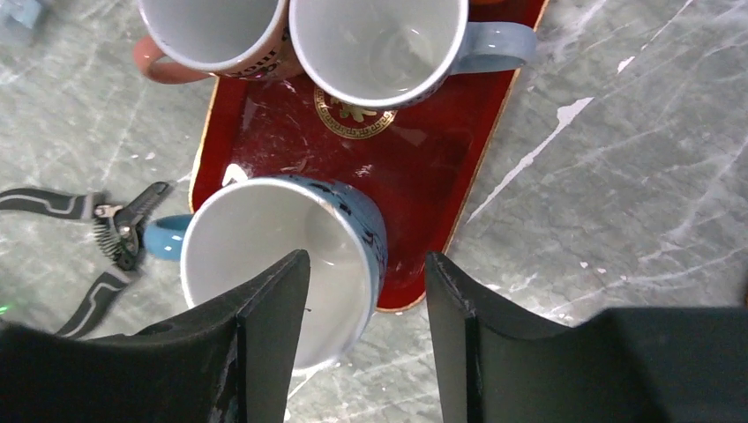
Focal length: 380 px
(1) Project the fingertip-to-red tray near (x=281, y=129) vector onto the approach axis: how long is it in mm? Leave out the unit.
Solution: 119
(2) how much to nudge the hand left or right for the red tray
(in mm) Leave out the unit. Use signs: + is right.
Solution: -60
